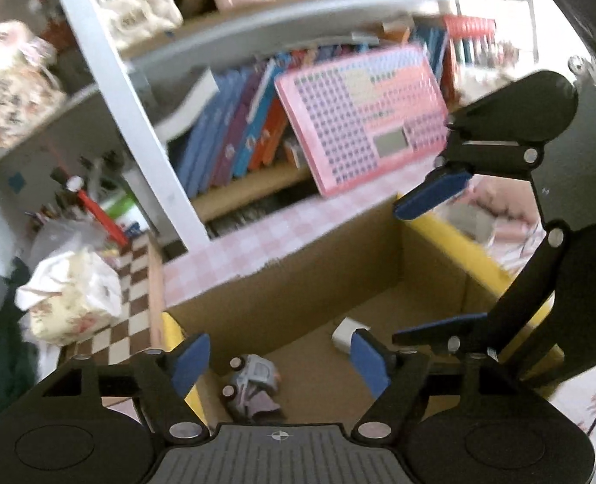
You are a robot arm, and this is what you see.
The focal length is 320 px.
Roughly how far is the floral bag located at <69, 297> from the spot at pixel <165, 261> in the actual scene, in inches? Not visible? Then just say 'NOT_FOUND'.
8.4 in.
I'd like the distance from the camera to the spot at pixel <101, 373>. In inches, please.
3.0 in.
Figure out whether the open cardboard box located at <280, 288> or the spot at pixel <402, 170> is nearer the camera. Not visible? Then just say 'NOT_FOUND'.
The open cardboard box located at <280, 288>.
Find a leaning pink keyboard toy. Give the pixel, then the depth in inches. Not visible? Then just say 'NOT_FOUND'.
<367, 112>, 20.2 in
